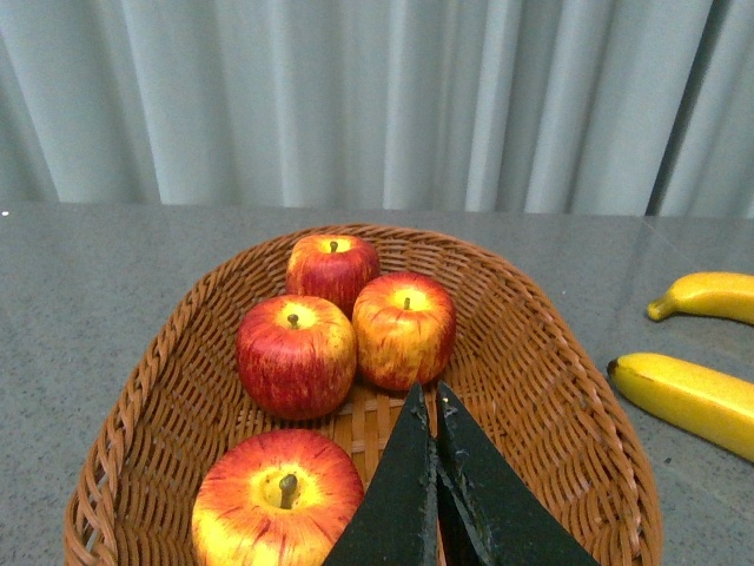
- If the yellow banana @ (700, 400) slid into the glossy red-and-yellow apple @ (404, 311), which way would the glossy red-and-yellow apple @ (404, 311) get knocked from the camera's view, left or right?
= left
- If the camera image is displayed rotated a half-turn, which side, left or right, would the yellow banana be on relative to the red apple @ (295, 341)?
= left
- Nudging the brown wicker basket @ (522, 374) so it sits nearer the image's vertical centre line means moving it which way, left or right?
= left
